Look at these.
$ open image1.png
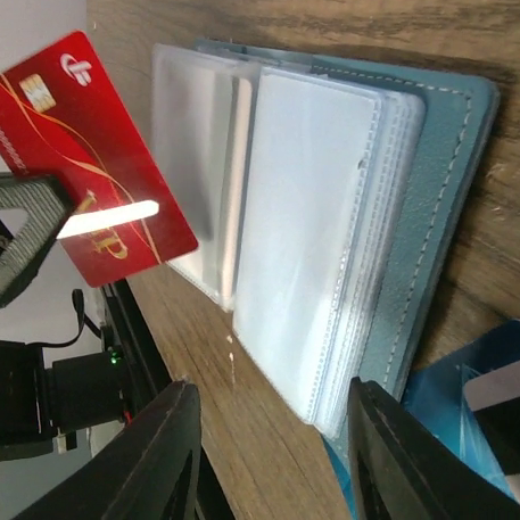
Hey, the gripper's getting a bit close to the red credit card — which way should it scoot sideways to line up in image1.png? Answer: left
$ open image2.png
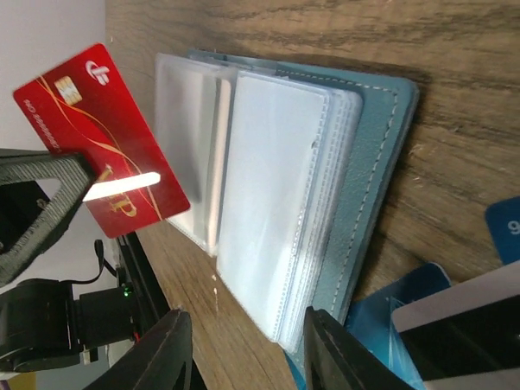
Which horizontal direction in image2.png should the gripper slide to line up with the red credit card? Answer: left
